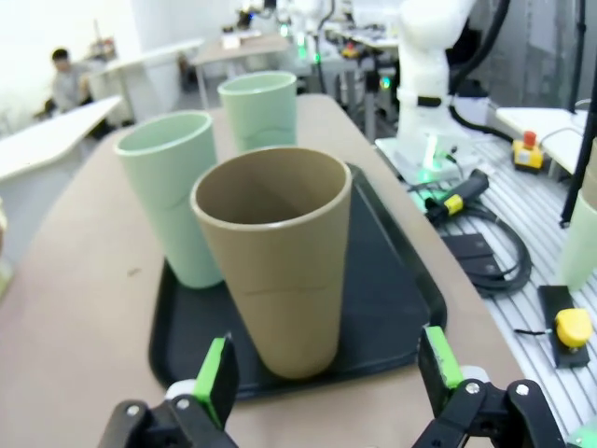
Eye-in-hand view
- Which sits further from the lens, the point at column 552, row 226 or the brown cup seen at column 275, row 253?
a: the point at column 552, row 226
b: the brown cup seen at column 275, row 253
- a
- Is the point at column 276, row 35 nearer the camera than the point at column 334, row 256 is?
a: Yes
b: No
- b
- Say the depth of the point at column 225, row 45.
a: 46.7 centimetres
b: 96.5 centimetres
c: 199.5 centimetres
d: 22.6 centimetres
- c
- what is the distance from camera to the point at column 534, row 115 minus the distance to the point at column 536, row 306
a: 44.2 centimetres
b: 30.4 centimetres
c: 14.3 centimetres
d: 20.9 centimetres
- a
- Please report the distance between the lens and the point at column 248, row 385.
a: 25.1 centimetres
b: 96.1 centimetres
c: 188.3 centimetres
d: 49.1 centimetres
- a
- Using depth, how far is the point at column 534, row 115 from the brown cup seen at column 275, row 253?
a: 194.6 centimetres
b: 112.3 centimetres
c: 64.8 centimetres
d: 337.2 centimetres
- b
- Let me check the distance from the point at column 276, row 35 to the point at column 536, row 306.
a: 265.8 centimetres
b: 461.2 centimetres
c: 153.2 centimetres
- a
